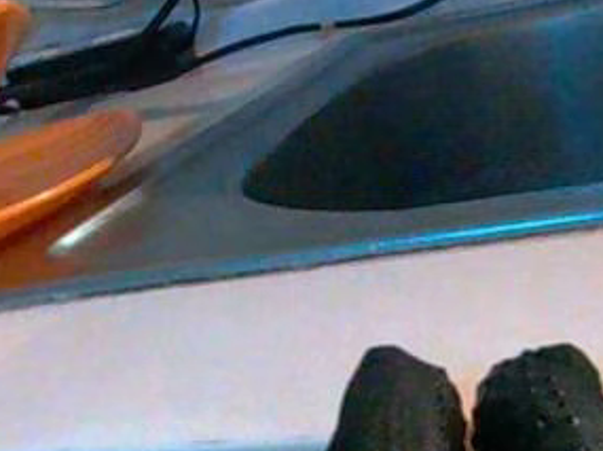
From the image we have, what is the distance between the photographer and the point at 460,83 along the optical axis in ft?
1.608

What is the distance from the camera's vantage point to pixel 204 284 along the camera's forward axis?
0.635 feet

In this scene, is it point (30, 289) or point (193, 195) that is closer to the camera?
point (30, 289)

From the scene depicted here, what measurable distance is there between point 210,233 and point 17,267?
52 millimetres

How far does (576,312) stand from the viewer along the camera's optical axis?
132 millimetres

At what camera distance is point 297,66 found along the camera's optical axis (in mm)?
518

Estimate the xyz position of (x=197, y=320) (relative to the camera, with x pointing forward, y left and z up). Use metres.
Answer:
(0.174, 0.020, -0.019)

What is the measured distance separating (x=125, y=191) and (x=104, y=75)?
36.5 cm

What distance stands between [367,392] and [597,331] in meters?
0.051

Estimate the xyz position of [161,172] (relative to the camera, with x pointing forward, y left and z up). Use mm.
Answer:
(313, 48, 18)

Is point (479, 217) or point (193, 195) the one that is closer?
point (479, 217)

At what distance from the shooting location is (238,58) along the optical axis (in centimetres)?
61.6

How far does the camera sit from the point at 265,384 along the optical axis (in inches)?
5.47

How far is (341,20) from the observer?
2.015 feet

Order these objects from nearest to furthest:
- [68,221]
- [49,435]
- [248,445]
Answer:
[248,445]
[49,435]
[68,221]

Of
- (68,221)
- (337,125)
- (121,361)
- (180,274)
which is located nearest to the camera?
(121,361)

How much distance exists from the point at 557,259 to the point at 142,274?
3.79 inches

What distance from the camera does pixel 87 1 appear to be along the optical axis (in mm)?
676

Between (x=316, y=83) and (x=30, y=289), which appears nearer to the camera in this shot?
(x=30, y=289)

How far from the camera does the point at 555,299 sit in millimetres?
138

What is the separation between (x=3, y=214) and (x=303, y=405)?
142mm

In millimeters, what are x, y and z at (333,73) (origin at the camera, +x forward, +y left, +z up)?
(483, -18, 83)
